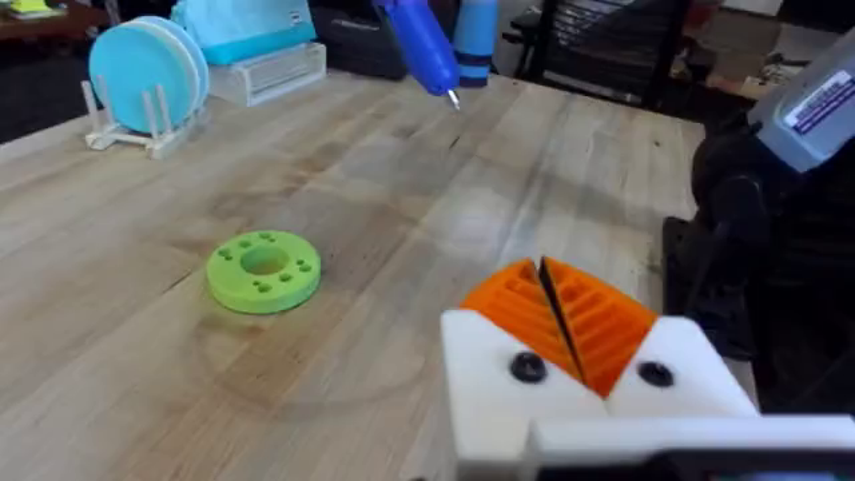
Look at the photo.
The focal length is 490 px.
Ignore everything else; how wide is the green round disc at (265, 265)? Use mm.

approx. 86mm

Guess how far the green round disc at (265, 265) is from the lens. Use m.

approx. 0.412m

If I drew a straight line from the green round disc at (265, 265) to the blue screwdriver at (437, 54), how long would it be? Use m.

approx. 0.232m

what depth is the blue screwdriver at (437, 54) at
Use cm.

approx. 41.7cm

